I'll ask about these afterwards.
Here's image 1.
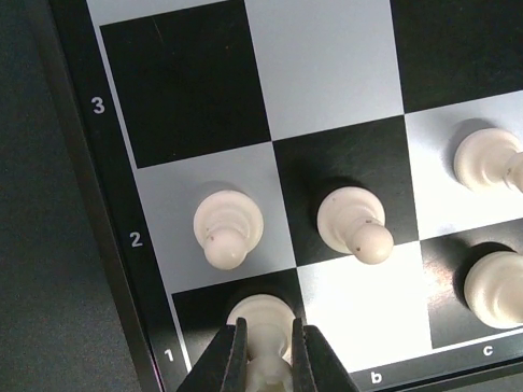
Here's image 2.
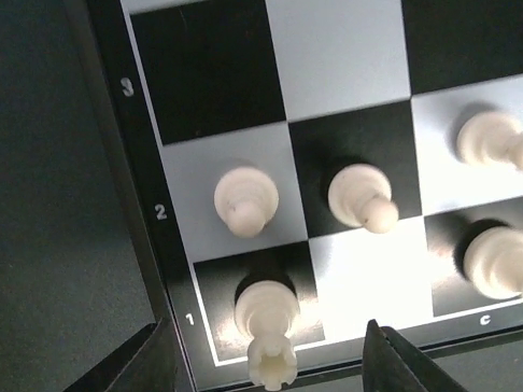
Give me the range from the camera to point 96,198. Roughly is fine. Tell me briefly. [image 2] The depth of point 96,198 is 0.12 meters.
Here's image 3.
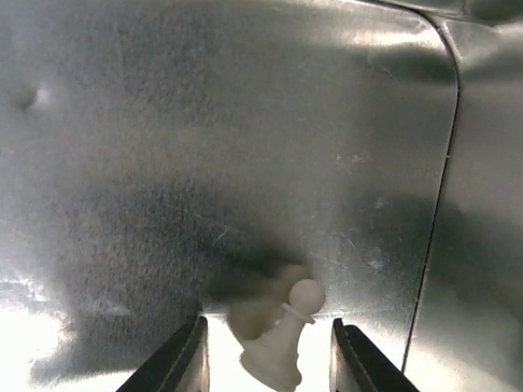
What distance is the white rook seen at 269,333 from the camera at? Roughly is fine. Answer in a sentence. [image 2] The white rook seen at 269,333 sits 0.10 meters from the camera.
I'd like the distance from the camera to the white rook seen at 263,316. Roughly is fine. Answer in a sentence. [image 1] The scene depth at the white rook seen at 263,316 is 0.10 meters.
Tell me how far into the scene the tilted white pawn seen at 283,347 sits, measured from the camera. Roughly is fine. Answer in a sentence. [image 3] Looking through the camera, the tilted white pawn seen at 283,347 is about 0.10 meters away.
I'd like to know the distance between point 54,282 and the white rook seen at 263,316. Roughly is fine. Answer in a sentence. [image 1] The white rook seen at 263,316 lies at a distance from point 54,282 of about 0.06 meters.
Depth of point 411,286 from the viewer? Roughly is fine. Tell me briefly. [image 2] The distance from the camera to point 411,286 is 0.12 meters.
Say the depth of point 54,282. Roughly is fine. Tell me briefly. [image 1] The scene depth at point 54,282 is 0.12 meters.
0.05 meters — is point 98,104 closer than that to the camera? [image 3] No.
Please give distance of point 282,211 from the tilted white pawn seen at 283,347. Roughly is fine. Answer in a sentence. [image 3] Point 282,211 and the tilted white pawn seen at 283,347 sit about 0.03 meters from each other.
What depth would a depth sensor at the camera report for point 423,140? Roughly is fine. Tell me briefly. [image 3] The photo places point 423,140 at a depth of 0.10 meters.
